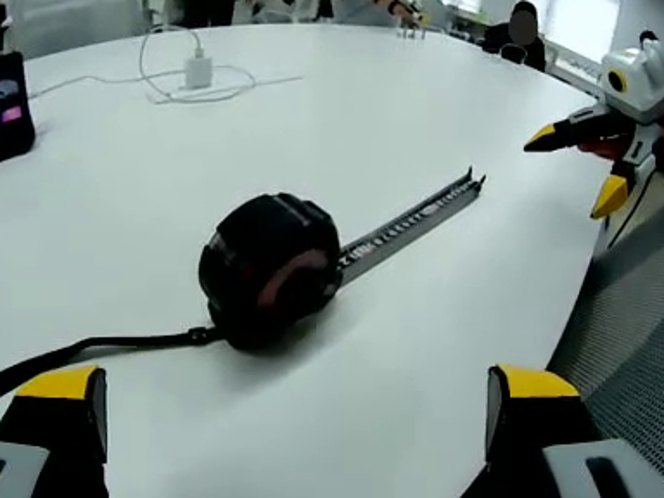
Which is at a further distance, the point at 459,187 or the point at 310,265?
the point at 459,187

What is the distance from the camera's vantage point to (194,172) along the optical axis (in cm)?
36.0

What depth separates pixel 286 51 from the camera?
83.0 cm

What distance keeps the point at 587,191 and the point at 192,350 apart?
0.591 m

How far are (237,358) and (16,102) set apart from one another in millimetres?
436

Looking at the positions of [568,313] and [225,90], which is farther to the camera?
[225,90]

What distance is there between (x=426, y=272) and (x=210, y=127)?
331 millimetres

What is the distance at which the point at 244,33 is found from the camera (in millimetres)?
976

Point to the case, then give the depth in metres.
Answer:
(270, 268), 0.182 metres

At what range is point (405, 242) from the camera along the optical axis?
0.322m

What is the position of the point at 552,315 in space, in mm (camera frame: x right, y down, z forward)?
(197, 65, 282)

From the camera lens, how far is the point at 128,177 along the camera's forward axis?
0.334 m

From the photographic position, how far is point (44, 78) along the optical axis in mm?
542

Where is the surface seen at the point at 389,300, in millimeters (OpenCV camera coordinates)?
(44, 39, 274)

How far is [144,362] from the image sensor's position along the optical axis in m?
0.199

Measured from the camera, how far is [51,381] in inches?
2.89

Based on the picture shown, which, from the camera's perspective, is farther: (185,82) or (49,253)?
(185,82)

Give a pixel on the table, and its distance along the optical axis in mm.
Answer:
(282, 128), 465 mm

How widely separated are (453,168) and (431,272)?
21.2 centimetres
